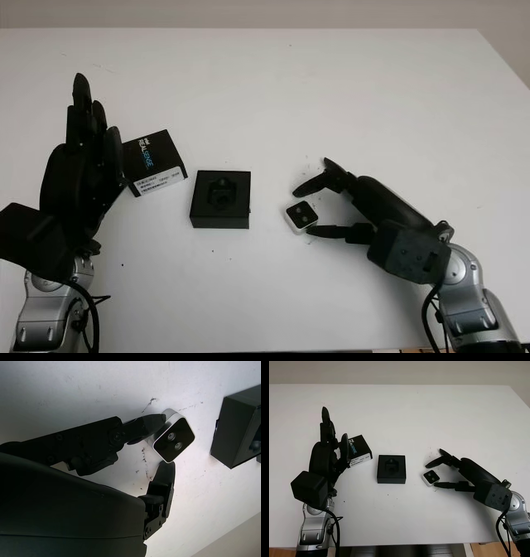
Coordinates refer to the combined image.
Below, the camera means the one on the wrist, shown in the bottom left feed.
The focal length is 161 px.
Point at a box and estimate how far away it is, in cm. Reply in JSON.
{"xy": [238, 430], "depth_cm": 18.4}
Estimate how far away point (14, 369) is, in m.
0.098
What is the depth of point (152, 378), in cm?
13.7
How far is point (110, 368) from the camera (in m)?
0.119
